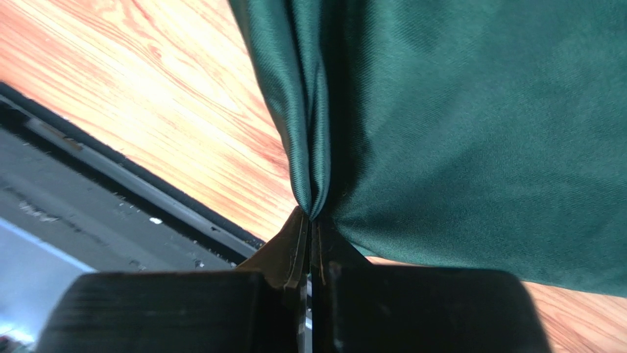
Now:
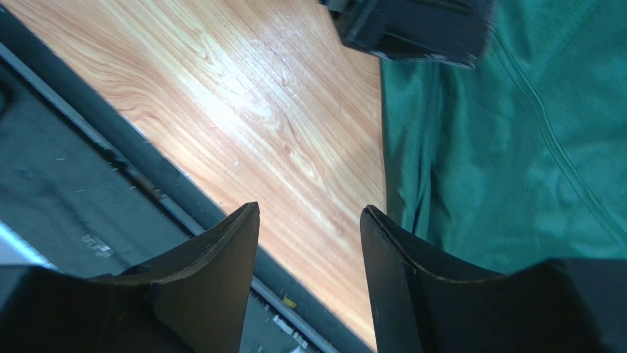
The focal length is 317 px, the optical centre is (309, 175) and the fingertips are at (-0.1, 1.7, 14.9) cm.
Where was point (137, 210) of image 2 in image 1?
[50, 169]
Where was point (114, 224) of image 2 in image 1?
[40, 186]
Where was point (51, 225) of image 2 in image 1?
out of view
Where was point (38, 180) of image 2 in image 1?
out of view
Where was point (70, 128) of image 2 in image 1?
out of view
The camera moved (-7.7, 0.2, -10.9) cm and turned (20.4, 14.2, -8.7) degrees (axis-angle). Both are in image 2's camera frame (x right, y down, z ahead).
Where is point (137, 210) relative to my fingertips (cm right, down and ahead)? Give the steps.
Same point in image 1: (50, 169)
Lens distortion: small
With the camera's turn undone = (50, 169) rotated by (-20.4, -14.2, 8.7) degrees = (-139, 240)
Shift in x = -139 − 137 = -276 px
Pixels from centre = -139 − 309 = -448 px
Depth = (focal length × move right − pixels from centre × move ahead) ÷ shift = (317 × (-7.7) − (-448) × (-10.9)) ÷ (-276) = (-2440.9 − 4883.2) ÷ (-276) = -7324.1 ÷ (-276) = 26.5 cm
Right of the camera = (x − centre x) × depth ÷ focal length = (137 − 309) × 26.5 ÷ 317 = -14.4 cm
Down from the camera = (y − centre y) × depth ÷ focal length = (210 − 175) × 26.5 ÷ 317 = 2.9 cm
Offset = (right, down, depth) − fingertips = (-14.4, 2.9, 26.5) − (-0.1, 1.7, 14.9) = (-14.3, 1.2, 11.6) cm
Between the fingers? no
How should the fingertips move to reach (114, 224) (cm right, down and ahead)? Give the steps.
Same point in image 1: (40, 186)
Lens distortion: small
With the camera's turn undone = (40, 186) rotated by (-20.4, -14.2, 8.7) degrees = (-171, 262)
Shift in x = -171 − 114 = -285 px
Pixels from centre = -171 − 309 = -480 px
Depth = (focal length × move right − pixels from centre × move ahead) ÷ shift = (317 × (-7.7) − (-480) × (-10.9)) ÷ (-285) = (-2440.9 − 5232) ÷ (-285) = -7672.9 ÷ (-285) = 26.9 cm
Right of the camera ≈ -16.7 cm
Down from the camera ≈ 4.2 cm
Offset = (right, down, depth) − fingertips = (-16.7, 4.2, 26.9) − (-0.1, 1.7, 14.9) = (-16.6, 2.5, 12.0) cm
Between the fingers? no
